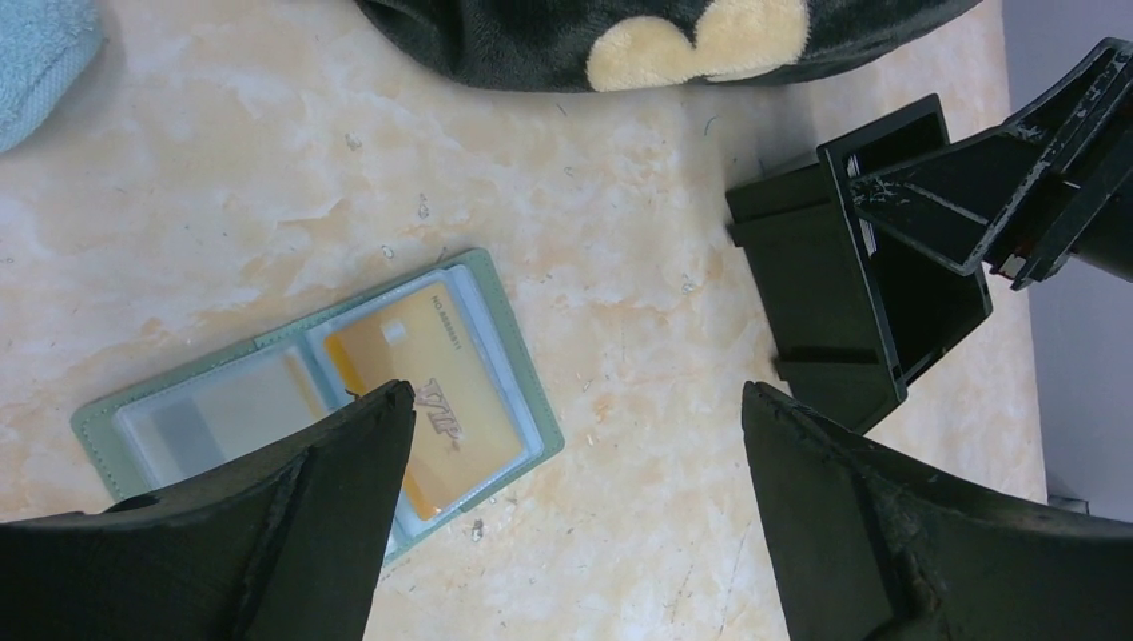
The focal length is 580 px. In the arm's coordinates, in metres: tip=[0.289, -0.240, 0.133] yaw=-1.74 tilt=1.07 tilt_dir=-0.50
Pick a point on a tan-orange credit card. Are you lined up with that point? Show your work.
Tan-orange credit card: at (406, 343)
Going straight down, the gripper lands at: (445, 391)
Error right in the picture: about -0.017 m
Error up in the picture: about 0.019 m
Picture right, in the arm's axes = (cos(yaw), sin(yaw)) = (cos(-1.74), sin(-1.74)) = (-0.168, -0.986)
Picture up, in the arm's axes = (-sin(yaw), cos(yaw)) = (0.986, -0.168)
Move = error right * picture right + error up * picture up = -0.017 * (-0.168, -0.986) + 0.019 * (0.986, -0.168) = (0.022, 0.014) m
Target = tip + move = (0.289, -0.240) + (0.022, 0.014) = (0.311, -0.226) m
Distance to move = sqrt(0.022^2 + 0.014^2) = 0.026 m
Lined up (within 0.02 m)? 0.026 >= 0.02, so no
